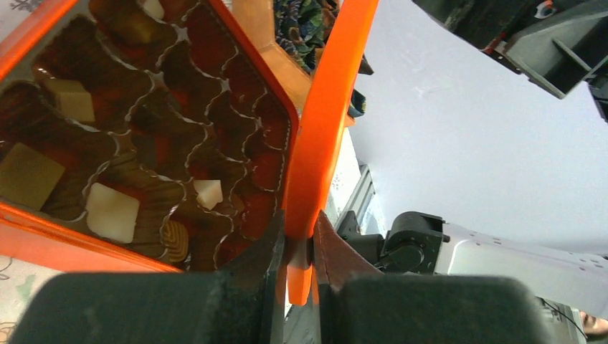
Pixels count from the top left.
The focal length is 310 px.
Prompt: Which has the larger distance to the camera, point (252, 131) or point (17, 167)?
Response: Point (252, 131)

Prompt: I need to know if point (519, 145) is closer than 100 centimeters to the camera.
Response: Yes

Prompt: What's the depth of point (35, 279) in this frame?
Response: About 14.3 centimeters

